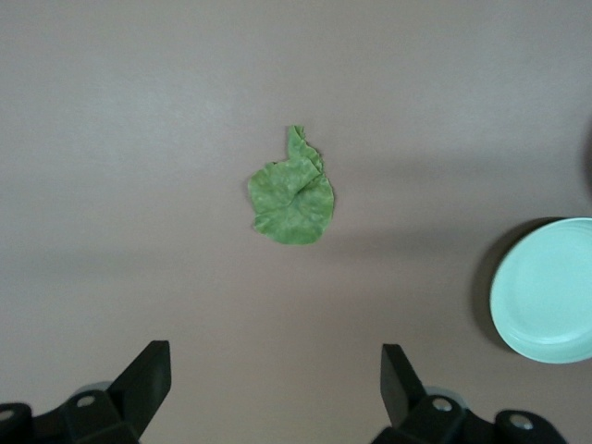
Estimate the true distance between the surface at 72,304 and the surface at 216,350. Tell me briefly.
approx 206 mm
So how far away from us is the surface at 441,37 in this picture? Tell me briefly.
415 mm.
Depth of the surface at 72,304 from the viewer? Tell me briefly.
Approximately 486 mm.
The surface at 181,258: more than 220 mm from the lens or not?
yes
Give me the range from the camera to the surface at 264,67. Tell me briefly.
420 mm from the camera.
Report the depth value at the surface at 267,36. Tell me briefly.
The camera is 412 mm from the surface at 267,36.
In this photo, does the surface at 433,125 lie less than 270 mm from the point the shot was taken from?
no
